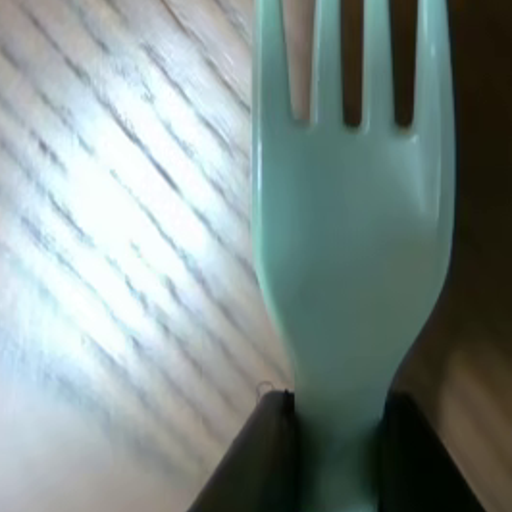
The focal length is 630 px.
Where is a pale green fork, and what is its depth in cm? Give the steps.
Location: (353, 183)
Edge pixels: (253, 229), (451, 229)
Size in pixels = 451 − 253 = 198 px
Actual size ≈ 2.6 cm
Distance = focal length × actual size / size in pixels = 630 × 2.6 / 198 = 8.3 cm
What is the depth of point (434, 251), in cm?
8.2
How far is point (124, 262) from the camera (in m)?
0.107
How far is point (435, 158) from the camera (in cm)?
7.9
